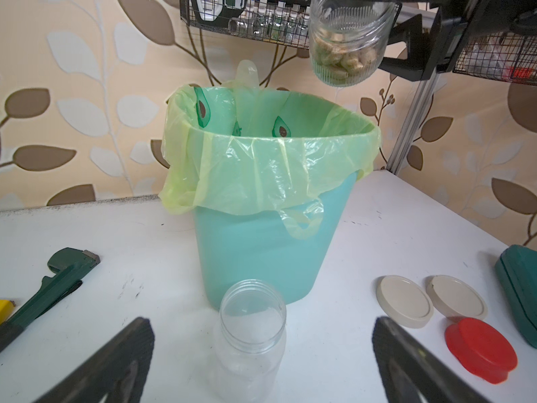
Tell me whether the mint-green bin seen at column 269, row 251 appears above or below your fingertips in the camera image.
above
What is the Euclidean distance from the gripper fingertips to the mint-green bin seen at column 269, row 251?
16.1 cm
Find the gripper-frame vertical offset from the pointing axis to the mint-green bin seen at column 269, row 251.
down: 7.5 cm
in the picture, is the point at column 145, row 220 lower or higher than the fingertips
higher
